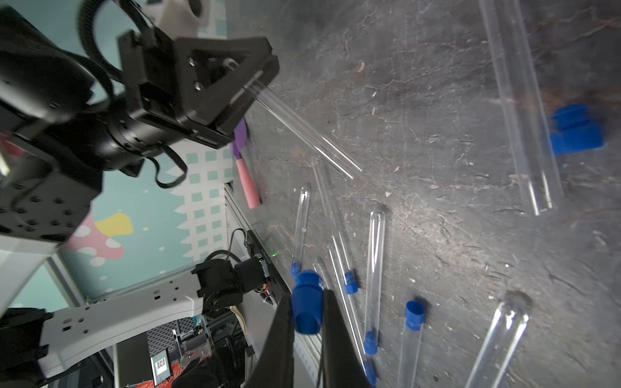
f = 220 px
Prompt: Which is at a greater distance from the camera, the point at (430, 67) or the point at (549, 64)?
Response: the point at (430, 67)

Prompt: am i right that the point at (515, 204) is further from camera than the point at (368, 21)
Response: no

Prompt: Please report the distance between the lens and the point at (203, 296).
Response: about 391 mm

Prompt: what is distance of the point at (164, 260) to the camera
Response: about 706 mm

Prompt: Checking: how far is the point at (472, 174) from my camera right now?
Response: about 147 mm

Prompt: What's the straight distance from the point at (368, 21) over to the point at (164, 260)?
Response: about 811 mm

Prompt: Judging from the image, how far is the point at (430, 67) from the point at (472, 174)?
Response: about 77 mm

